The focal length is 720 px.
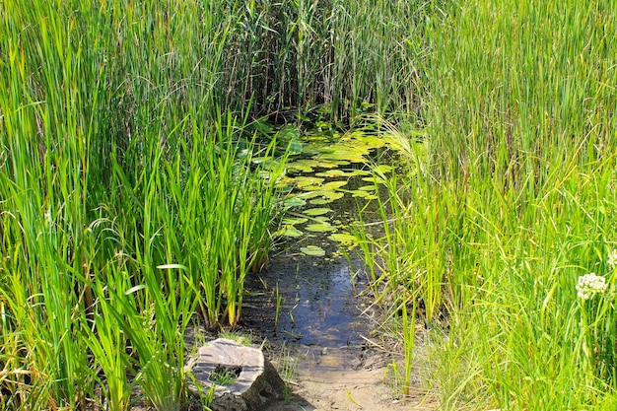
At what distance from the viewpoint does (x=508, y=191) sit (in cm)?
289

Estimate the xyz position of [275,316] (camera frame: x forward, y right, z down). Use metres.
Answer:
(3.05, -0.14, 0.47)

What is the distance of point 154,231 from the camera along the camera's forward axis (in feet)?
8.50

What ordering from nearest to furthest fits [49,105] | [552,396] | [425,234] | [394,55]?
[552,396] → [49,105] → [425,234] → [394,55]

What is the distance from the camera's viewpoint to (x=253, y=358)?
2.41 m

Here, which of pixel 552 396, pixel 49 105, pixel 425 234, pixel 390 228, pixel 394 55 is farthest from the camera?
pixel 394 55

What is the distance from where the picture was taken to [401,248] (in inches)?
138

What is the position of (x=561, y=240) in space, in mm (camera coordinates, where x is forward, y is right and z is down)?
(2100, 738, 104)

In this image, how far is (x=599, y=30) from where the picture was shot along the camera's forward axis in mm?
3033

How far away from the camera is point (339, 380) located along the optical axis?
102 inches

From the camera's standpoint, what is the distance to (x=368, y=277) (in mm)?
3334

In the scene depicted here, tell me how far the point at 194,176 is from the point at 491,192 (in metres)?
1.18

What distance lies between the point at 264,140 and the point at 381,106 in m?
0.92

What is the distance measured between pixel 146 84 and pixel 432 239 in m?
1.33

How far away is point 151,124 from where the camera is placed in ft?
9.87

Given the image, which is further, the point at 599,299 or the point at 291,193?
the point at 291,193

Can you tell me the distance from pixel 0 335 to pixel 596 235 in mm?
1702

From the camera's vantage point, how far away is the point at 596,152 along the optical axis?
9.70 feet

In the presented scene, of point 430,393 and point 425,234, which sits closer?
point 430,393

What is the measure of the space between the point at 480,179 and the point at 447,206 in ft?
0.68

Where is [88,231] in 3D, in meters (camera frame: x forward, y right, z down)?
(2.34, -0.72, 0.08)

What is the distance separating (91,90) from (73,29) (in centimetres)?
30
